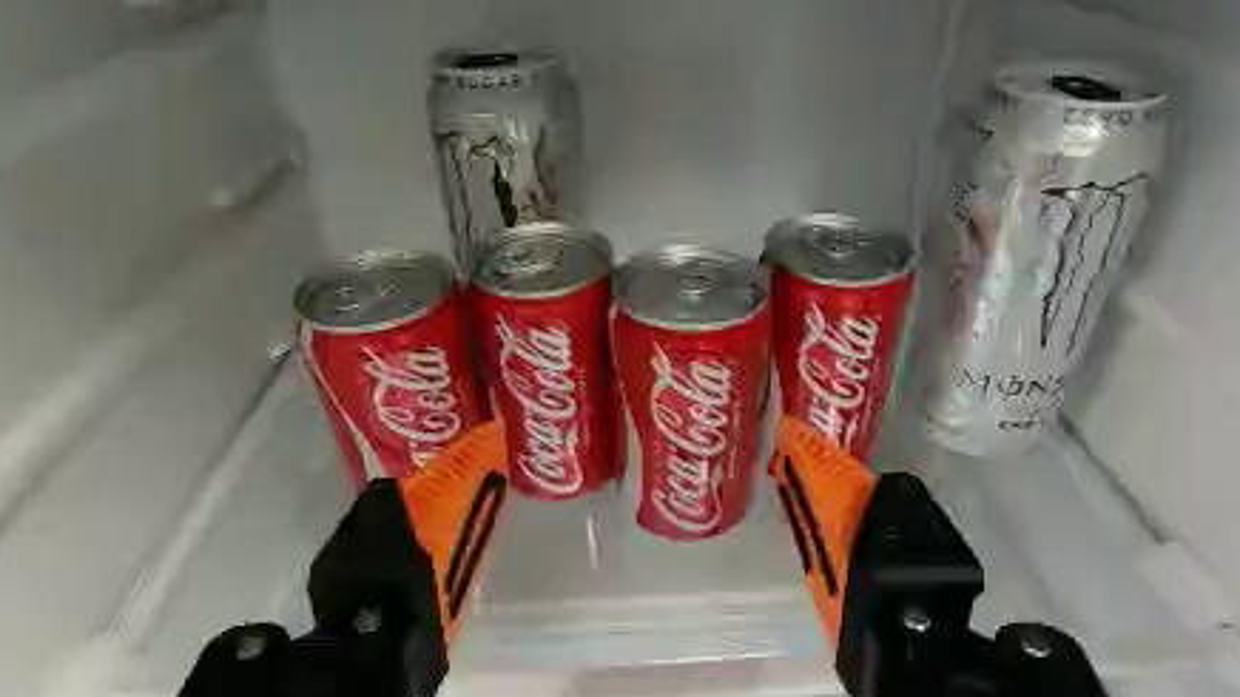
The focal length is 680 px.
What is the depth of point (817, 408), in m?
0.256
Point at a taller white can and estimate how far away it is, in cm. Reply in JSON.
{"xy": [1045, 268], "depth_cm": 23.9}
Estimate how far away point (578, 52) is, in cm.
36.9
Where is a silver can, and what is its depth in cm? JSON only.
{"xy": [504, 155], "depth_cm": 28.1}
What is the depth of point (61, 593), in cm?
21.8
